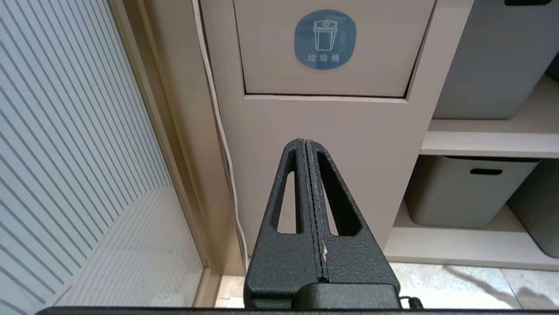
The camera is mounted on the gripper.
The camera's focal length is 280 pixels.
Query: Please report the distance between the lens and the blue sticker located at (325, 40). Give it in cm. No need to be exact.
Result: Around 47 cm.
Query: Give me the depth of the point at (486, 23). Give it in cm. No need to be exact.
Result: Around 52 cm.
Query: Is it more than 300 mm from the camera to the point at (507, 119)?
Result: Yep.
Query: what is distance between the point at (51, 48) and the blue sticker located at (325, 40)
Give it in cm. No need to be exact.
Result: Around 37 cm.
